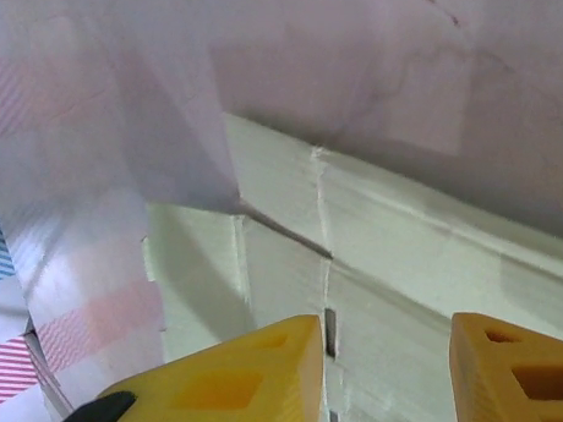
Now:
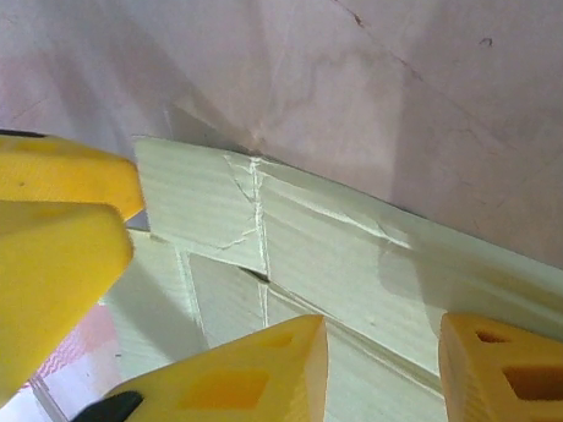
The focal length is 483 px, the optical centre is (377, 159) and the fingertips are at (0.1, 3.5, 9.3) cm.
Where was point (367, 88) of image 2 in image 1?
[459, 82]
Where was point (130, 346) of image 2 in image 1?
[176, 322]
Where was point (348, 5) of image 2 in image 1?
[446, 8]
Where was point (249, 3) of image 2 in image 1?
[342, 4]
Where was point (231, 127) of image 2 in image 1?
[310, 116]
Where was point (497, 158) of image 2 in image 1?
out of view
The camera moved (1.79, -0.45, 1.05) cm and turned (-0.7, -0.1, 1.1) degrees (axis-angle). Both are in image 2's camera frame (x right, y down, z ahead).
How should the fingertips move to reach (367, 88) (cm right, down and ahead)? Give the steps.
Match in image 1: (459, 82)
Lens distortion: small
Corrected for the turn = (459, 82) rotated by (0.7, 0.1, -1.1) degrees = (458, 74)
Shift in x = 458 − 367 = 91 px
Pixels from centre = 458 − 377 = 81 px
Depth = (focal length × move right − pixels from centre × move ahead) ÷ shift = (483 × 1.79 − 81 × 1.05) ÷ 91 = (864.57 − 85.05) ÷ 91 = 779.52 ÷ 91 = 8.6 cm
Right of the camera = (x − centre x) × depth ÷ focal length = (367 − 377) × 8.6 ÷ 483 = -0.2 cm
Down from the camera = (y − centre y) × depth ÷ focal length = (88 − 159) × 8.6 ÷ 483 = -1.3 cm
Offset = (right, down, depth) − fingertips = (-0.2, -1.3, 8.6) − (0.1, 3.5, 9.3) = (-0.3, -4.8, -0.7) cm
Would closing now pinch that exact spot? no
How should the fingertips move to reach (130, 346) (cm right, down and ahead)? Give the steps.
Match in image 1: (176, 322)
Lens distortion: small
Corrected for the turn = (176, 322) rotated by (0.7, 0.1, -1.1) degrees = (181, 319)
Shift in x = 181 − 130 = 51 px
Pixels from centre = 181 − 377 = -196 px
Depth = (focal length × move right − pixels from centre × move ahead) ÷ shift = (483 × 1.79 − (-196) × 1.05) ÷ 51 = (864.57 − (-205.8)) ÷ 51 = 1070.37 ÷ 51 = 21.0 cm
Right of the camera ≈ -10.9 cm
Down from the camera ≈ 8.3 cm
Offset = (right, down, depth) − fingertips = (-10.9, 8.3, 21.0) − (0.1, 3.5, 9.3) = (-11.0, 4.8, 11.7) cm
Would closing now pinch that exact spot? no
